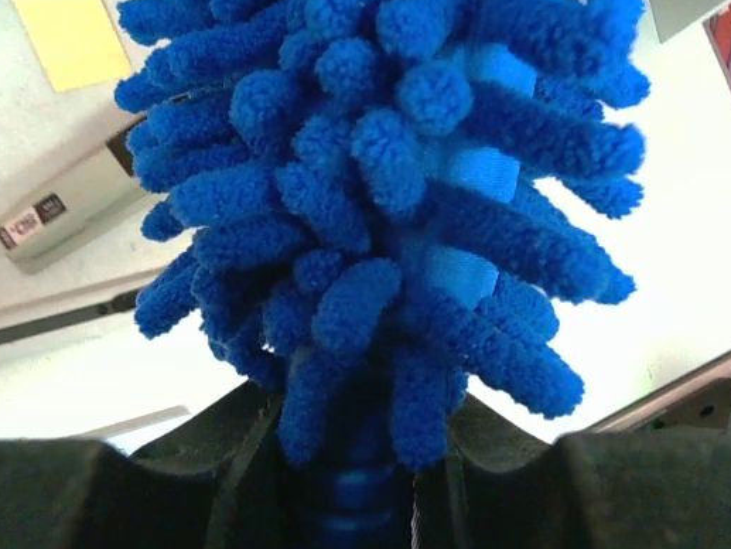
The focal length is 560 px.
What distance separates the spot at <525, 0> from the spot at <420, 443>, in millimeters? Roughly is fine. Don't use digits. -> sixty-two millimetres
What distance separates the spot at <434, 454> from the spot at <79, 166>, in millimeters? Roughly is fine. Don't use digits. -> three hundred two millimetres
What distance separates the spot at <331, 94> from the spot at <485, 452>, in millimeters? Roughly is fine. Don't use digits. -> fifty-three millimetres
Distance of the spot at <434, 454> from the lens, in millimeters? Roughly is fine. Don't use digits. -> eighty millimetres
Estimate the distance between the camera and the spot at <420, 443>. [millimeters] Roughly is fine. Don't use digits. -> eighty millimetres
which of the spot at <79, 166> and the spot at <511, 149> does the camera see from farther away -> the spot at <79, 166>
